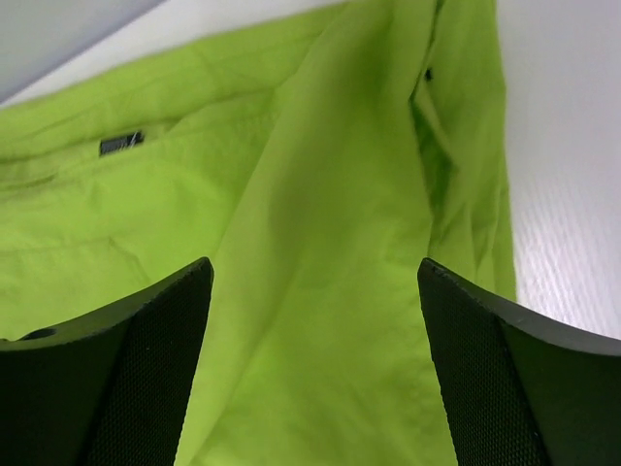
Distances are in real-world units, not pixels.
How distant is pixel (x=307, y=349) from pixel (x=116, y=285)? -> approx 18.1 cm
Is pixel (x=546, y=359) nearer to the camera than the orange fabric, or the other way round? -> I can't spot any orange fabric.
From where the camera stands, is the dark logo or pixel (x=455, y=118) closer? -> Looks like pixel (x=455, y=118).
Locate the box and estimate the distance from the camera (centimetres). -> No box in view, so I can't say.
